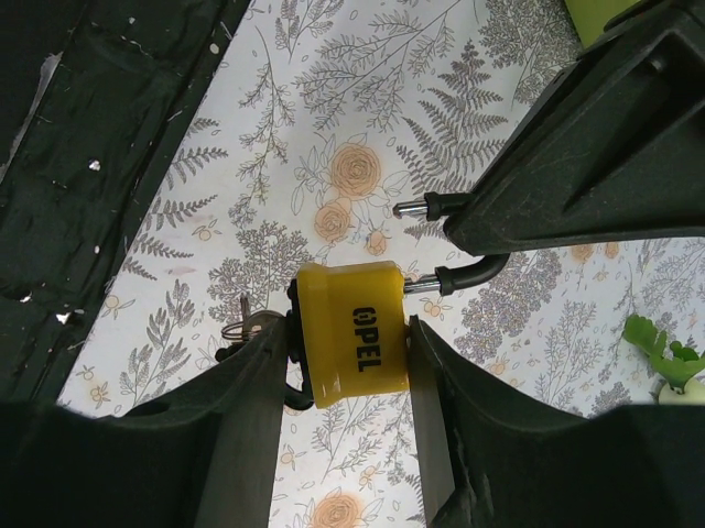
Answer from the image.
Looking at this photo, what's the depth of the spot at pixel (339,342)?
That's 5.6 inches.
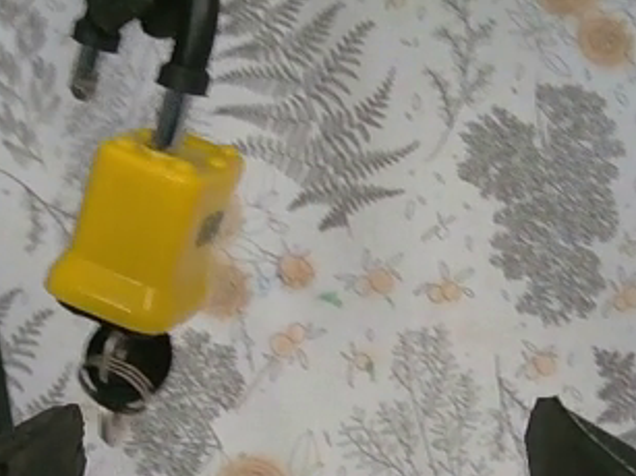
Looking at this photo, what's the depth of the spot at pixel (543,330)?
That's 16.5 inches.
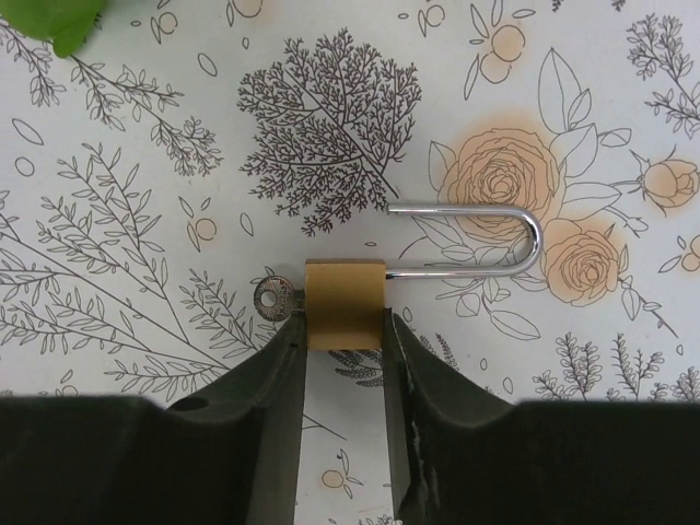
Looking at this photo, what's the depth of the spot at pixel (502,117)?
That's 5.4 inches.
